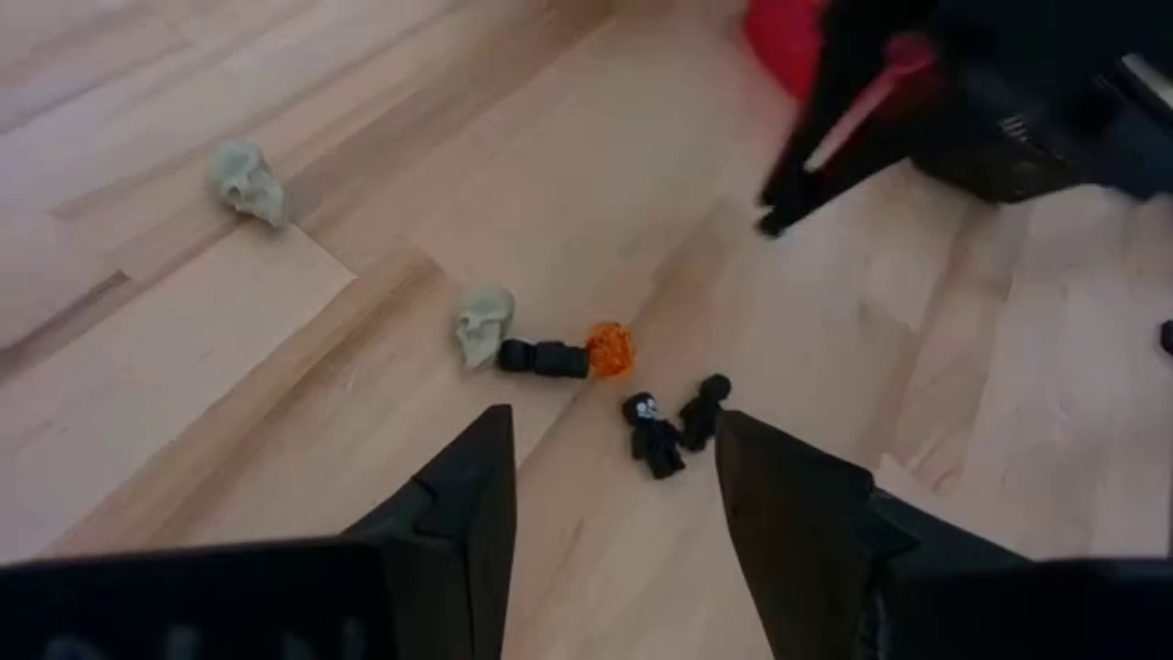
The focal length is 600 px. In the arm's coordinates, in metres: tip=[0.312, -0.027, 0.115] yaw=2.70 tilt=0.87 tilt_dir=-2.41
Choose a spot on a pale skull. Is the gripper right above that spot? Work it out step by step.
Pale skull: at (246, 186)
Spot straight below the gripper: (480, 521)
Offset right in the image ≈ -0.096 m
Offset up in the image ≈ 0.105 m
Image right, in the arm's axes = (cos(yaw), sin(yaw)) = (cos(2.70), sin(2.70)) = (-0.904, 0.427)
Image up, in the arm's axes = (-sin(yaw), cos(yaw)) = (-0.427, -0.904)
Move = offset right × image right + offset up × image up = -0.096 × (-0.904, 0.427) + 0.105 × (-0.427, -0.904) = (0.042, -0.136) m
Goal = tip + move = (0.312, -0.027) + (0.042, -0.136) = (0.354, -0.163) m
Length of the move = √(0.042² + (-0.136)²) = 0.142 m
Lined up (within 0.02 m)? 0.142 ≥ 0.02, so no
